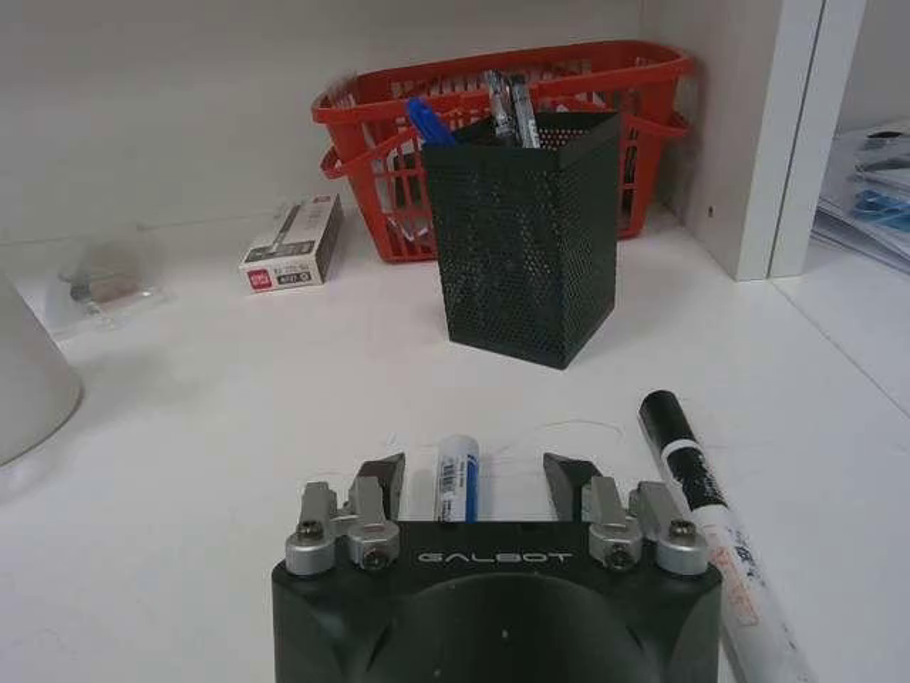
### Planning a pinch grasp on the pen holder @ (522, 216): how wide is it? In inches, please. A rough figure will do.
around 4 in

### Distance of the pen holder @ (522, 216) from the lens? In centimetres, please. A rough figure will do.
around 24 cm

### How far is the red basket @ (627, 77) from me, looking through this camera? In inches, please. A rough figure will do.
around 13 in

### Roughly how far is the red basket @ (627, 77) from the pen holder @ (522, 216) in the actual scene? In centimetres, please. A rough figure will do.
around 14 cm

